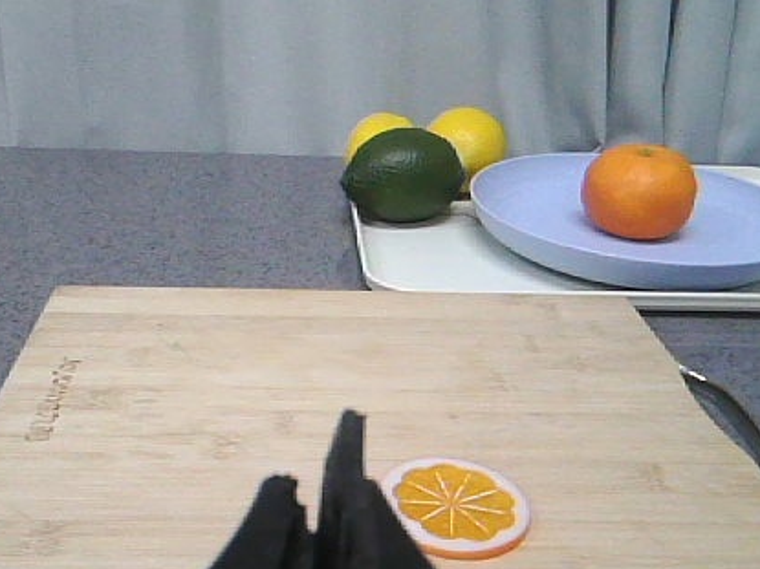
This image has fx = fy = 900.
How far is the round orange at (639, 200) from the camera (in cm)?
62.5
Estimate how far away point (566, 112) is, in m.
0.810
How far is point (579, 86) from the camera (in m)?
0.793
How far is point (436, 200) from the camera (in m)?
0.640
